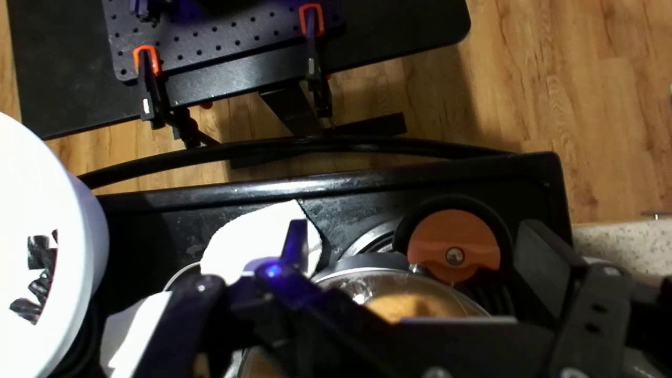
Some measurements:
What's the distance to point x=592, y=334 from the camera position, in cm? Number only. 8.3
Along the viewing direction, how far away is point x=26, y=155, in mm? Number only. 337
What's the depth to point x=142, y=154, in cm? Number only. 136.8
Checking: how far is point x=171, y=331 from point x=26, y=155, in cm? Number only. 34.6
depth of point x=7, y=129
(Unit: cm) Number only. 33.7
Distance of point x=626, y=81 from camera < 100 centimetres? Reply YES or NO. NO
